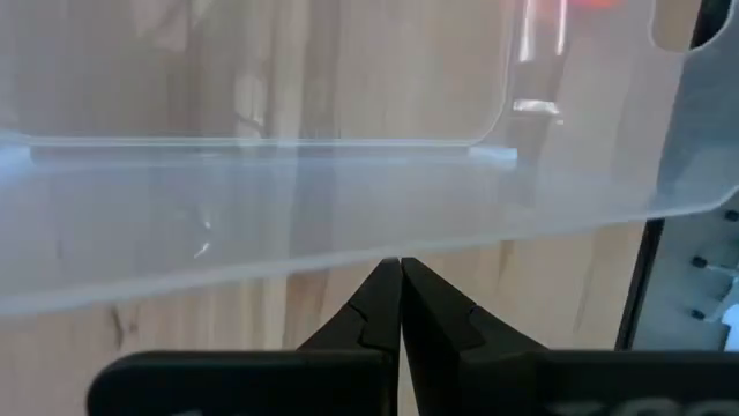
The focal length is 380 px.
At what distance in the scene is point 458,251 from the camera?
175mm

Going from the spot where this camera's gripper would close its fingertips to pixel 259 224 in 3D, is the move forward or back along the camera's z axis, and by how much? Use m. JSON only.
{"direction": "forward", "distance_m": 0.023}

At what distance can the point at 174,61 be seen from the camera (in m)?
0.105

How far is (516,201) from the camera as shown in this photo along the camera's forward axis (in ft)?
0.615

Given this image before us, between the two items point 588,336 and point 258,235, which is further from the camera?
point 588,336

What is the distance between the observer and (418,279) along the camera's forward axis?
8.9 centimetres

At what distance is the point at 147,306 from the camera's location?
121mm

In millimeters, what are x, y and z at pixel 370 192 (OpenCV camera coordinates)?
(-1, -8, 150)

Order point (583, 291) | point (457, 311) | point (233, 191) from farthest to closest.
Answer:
point (583, 291) → point (233, 191) → point (457, 311)

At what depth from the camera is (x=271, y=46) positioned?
0.115 m

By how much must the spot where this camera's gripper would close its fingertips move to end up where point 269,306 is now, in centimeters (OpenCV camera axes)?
(-4.8, 1.6, 2.9)

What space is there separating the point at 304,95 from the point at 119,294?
8.7 cm

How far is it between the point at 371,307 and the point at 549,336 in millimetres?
190

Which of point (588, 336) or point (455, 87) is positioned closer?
point (455, 87)

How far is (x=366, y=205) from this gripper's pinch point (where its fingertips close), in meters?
0.048

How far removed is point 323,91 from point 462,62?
61 mm

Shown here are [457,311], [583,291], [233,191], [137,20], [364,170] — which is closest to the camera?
[457,311]

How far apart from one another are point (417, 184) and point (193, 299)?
3.78 inches

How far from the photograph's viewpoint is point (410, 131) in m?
0.149

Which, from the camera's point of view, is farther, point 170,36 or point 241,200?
point 241,200

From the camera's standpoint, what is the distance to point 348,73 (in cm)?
12.9

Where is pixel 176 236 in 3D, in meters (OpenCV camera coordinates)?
(-0.064, 0.008, 0.121)

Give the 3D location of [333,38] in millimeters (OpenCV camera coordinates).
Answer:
(-13, -57, 123)

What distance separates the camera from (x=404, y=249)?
0.160 meters

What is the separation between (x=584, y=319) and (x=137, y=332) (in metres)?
0.242

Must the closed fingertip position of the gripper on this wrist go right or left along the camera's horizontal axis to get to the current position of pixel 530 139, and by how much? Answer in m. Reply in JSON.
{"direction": "right", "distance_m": 0.067}

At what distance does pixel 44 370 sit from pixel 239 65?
0.357 feet
